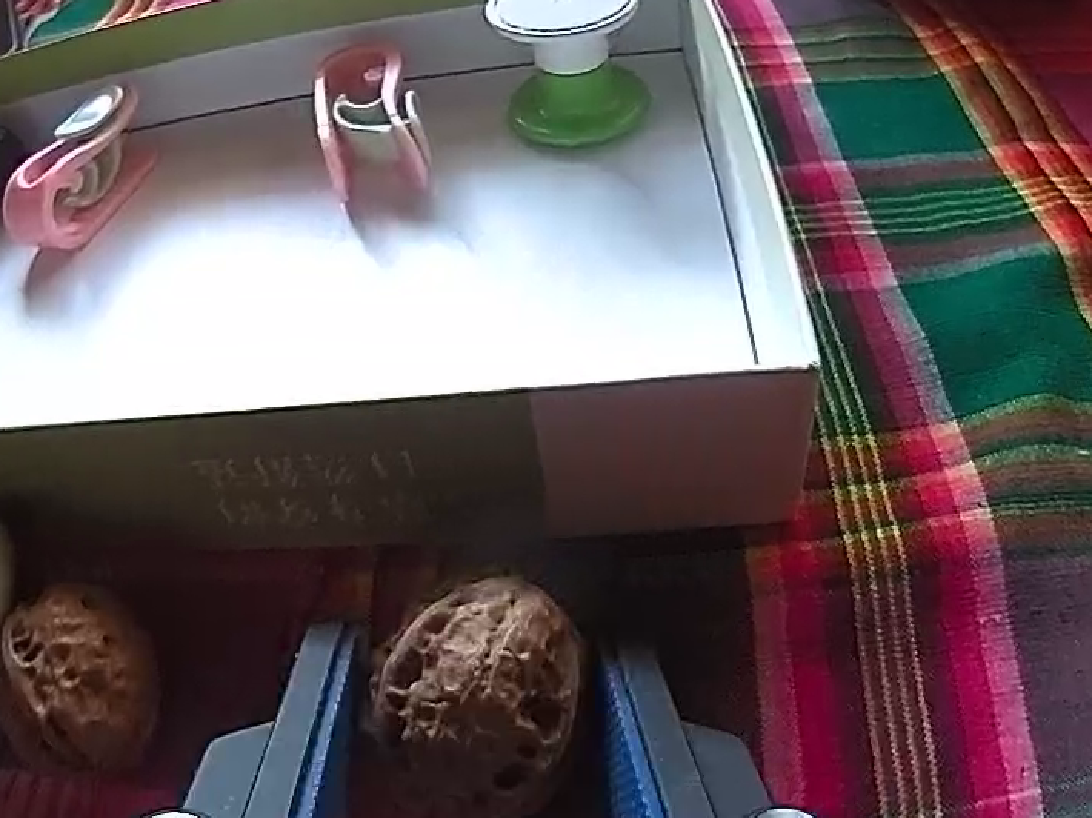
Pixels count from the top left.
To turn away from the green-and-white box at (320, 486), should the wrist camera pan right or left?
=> right
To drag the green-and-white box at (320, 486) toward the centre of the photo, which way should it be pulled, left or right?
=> right
